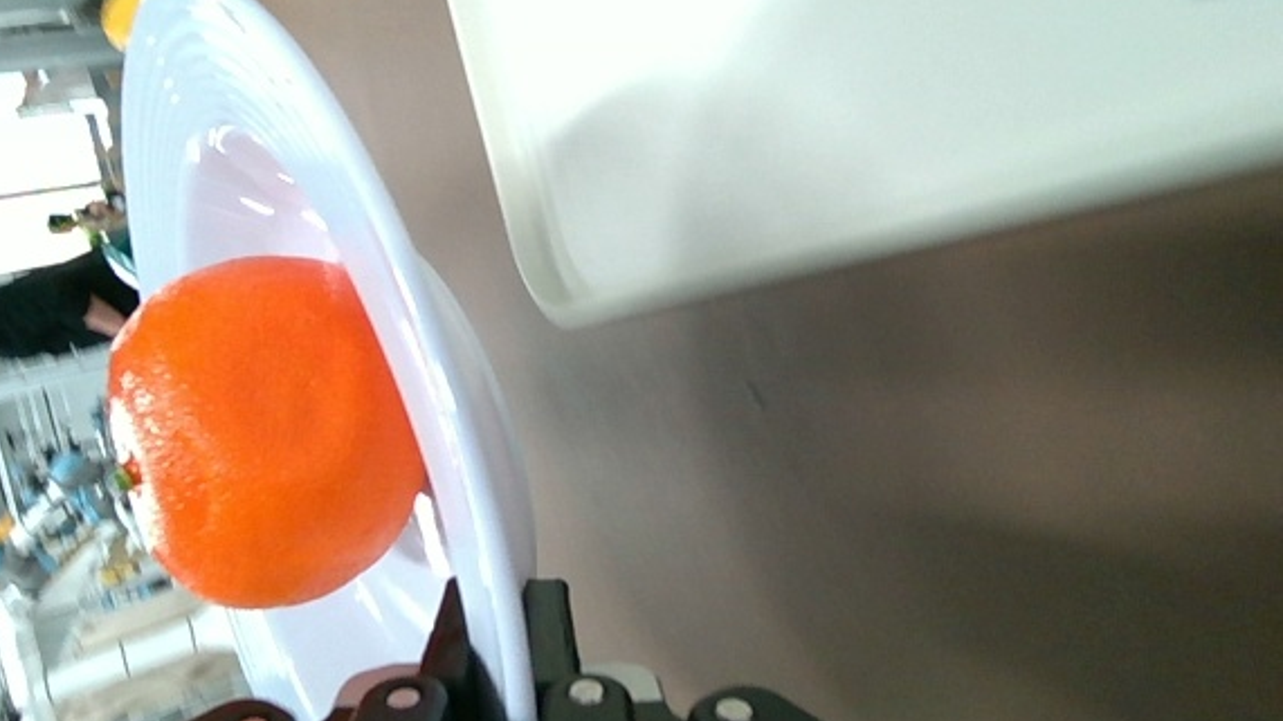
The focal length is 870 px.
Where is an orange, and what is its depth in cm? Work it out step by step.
Position in the image: (261, 432)
Edge pixels: (206, 267), (315, 595)
Size in pixels = sqrt((315 - 206)^2 + (595 - 267)^2) = 346 px
Actual size: about 6.8 cm
Depth = focal length * actual size / size in pixels = 870 * 6.8 / 346 = 17.1 cm
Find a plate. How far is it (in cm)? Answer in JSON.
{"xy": [246, 162], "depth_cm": 19.7}
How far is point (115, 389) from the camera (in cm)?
16.9
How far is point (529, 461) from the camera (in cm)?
45.2
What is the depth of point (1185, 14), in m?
0.143
